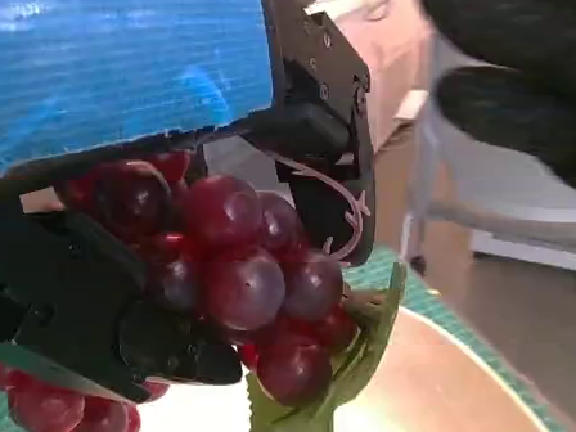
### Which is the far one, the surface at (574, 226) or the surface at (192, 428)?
The surface at (574, 226).

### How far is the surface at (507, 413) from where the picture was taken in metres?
0.26 m.

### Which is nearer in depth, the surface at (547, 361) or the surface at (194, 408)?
The surface at (194, 408).

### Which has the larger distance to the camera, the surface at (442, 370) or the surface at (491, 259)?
The surface at (491, 259).

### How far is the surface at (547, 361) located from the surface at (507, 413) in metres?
1.26 m.

